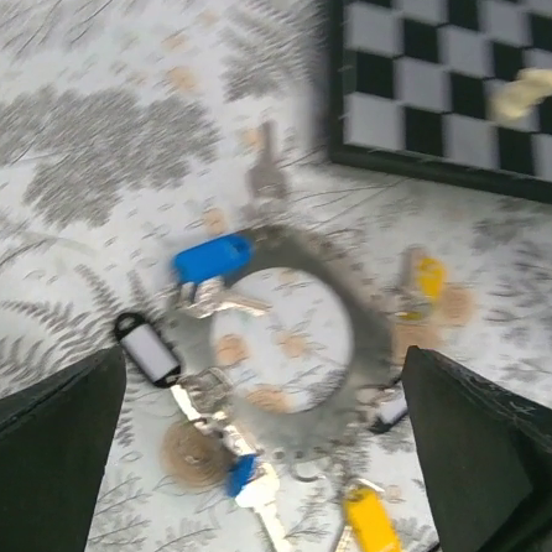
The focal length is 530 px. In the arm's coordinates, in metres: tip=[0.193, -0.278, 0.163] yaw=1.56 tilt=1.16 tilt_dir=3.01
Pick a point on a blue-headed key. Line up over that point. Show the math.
Blue-headed key: at (220, 256)
Where the gripper would land: (185, 399)
Offset right in the picture ≈ 0.015 m
Offset up in the picture ≈ 0.078 m
Picture right, in the arm's axes = (cos(yaw), sin(yaw)) = (cos(1.56), sin(1.56)) = (0.011, 1.000)
Picture up, in the arm's axes = (-sin(yaw), cos(yaw)) = (-1.000, 0.011)
Move = offset right × picture right + offset up × picture up = 0.015 × (0.011, 1.000) + 0.078 × (-1.000, 0.011) = (-0.078, 0.016) m
Goal = tip + move = (0.193, -0.278) + (-0.078, 0.016) = (0.115, -0.262) m
Length of the move = √((-0.078)² + 0.016²) = 0.080 m
Already lined up (within 0.02 m)? 0.080 ≥ 0.02, so no
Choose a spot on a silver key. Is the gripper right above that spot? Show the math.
Silver key: at (256, 498)
Where the gripper would land: (185, 399)
Offset right in the picture ≈ 0.040 m
Offset up in the picture ≈ -0.051 m
Picture right, in the arm's axes = (cos(yaw), sin(yaw)) = (cos(1.56), sin(1.56)) = (0.011, 1.000)
Picture up, in the arm's axes = (-sin(yaw), cos(yaw)) = (-1.000, 0.011)
Move = offset right × picture right + offset up × picture up = 0.040 × (0.011, 1.000) + (-0.051) × (-1.000, 0.011) = (0.051, 0.039) m
Goal = tip + move = (0.193, -0.278) + (0.051, 0.039) = (0.244, -0.239) m
Length of the move = √(0.051² + 0.039²) = 0.064 m
Lined up (within 0.02 m)? 0.064 ≥ 0.02, so no
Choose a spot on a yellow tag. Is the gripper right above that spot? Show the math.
Yellow tag: at (376, 539)
Where the gripper would land: (185, 399)
Offset right in the picture ≈ 0.110 m
Offset up in the picture ≈ -0.075 m
Picture right, in the arm's axes = (cos(yaw), sin(yaw)) = (cos(1.56), sin(1.56)) = (0.011, 1.000)
Picture up, in the arm's axes = (-sin(yaw), cos(yaw)) = (-1.000, 0.011)
Move = offset right × picture right + offset up × picture up = 0.110 × (0.011, 1.000) + (-0.075) × (-1.000, 0.011) = (0.076, 0.109) m
Goal = tip + move = (0.193, -0.278) + (0.076, 0.109) = (0.269, -0.169) m
Length of the move = √(0.076² + 0.109²) = 0.133 m
Lined up (within 0.02 m)? 0.133 ≥ 0.02, so no
